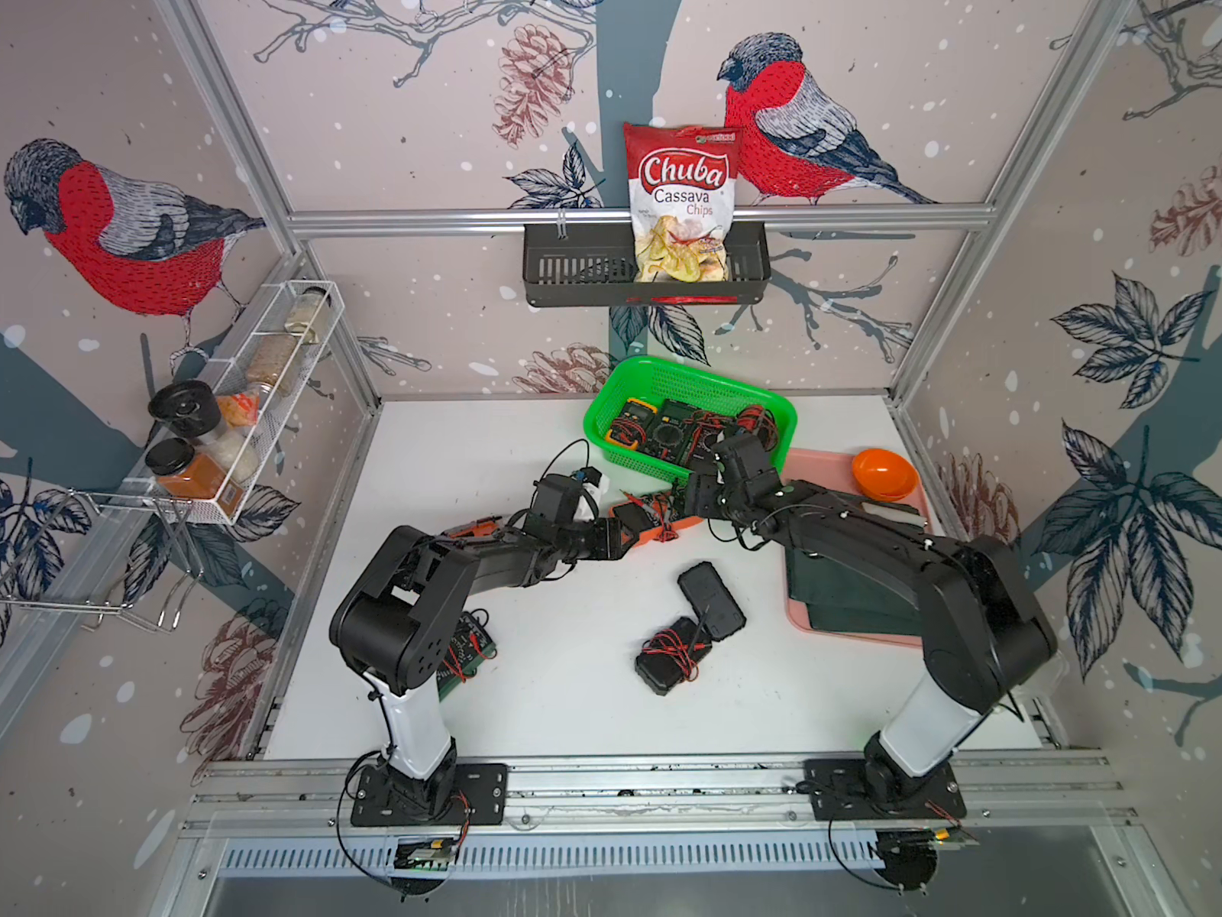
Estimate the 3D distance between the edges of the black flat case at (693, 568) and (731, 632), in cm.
11.4
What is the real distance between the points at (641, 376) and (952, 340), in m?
0.625
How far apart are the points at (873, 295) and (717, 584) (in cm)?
68.2
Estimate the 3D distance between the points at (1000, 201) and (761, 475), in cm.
65.2
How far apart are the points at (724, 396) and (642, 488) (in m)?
0.262
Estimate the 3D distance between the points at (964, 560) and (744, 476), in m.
0.268
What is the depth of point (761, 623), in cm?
89.7
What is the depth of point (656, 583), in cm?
94.6
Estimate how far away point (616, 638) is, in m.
0.880
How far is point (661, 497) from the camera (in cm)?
100.9
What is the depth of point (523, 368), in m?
1.231
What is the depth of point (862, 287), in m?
1.114
